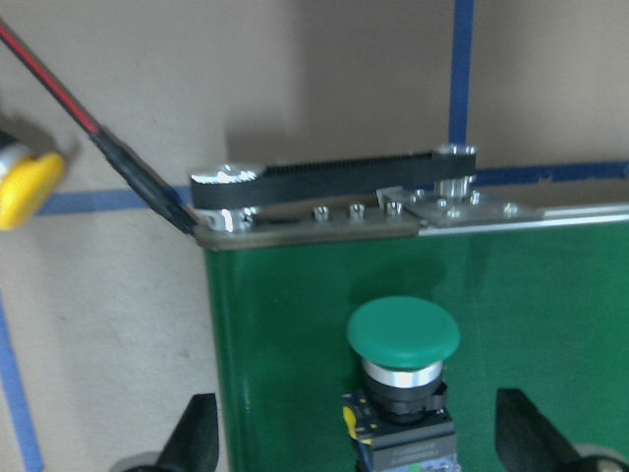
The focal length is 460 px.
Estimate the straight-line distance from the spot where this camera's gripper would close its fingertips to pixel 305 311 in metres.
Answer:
0.043

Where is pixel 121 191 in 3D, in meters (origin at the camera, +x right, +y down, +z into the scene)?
(-0.098, -0.023, 0.229)

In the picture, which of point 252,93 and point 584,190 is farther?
point 584,190

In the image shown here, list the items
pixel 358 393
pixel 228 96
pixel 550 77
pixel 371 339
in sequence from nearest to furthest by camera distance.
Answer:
pixel 371 339, pixel 358 393, pixel 228 96, pixel 550 77

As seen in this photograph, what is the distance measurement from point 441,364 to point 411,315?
2.5 cm

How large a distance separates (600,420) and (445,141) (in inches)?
6.27

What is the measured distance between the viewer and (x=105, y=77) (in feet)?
0.703

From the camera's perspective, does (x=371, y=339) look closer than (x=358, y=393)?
Yes

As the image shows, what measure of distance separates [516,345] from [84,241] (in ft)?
0.705

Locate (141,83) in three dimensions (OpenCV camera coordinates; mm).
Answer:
(-84, -74, 217)

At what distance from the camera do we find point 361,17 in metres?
0.225

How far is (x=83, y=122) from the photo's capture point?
8.50 inches

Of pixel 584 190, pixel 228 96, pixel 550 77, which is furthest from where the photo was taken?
pixel 584 190

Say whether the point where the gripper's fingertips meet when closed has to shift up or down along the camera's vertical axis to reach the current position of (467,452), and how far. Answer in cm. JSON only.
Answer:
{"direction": "down", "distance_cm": 4.5}

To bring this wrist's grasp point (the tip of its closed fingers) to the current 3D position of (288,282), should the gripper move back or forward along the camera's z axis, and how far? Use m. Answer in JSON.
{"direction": "forward", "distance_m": 0.027}

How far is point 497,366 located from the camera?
0.673ft

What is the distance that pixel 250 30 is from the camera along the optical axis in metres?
0.219

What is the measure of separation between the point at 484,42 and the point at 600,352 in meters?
0.163

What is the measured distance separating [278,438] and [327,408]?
0.084 feet

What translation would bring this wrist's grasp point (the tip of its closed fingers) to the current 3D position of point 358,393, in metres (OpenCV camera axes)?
(0.006, 0.011, 0.039)

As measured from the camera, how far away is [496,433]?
145mm

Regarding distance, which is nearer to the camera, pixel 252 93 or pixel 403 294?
pixel 403 294

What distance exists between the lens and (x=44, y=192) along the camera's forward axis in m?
0.216

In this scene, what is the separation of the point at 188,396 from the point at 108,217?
0.369 feet

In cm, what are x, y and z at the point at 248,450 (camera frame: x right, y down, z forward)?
(-3.1, 9.5, 20.4)

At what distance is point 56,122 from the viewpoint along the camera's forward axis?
216 mm

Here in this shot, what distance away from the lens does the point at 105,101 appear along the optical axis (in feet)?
0.712
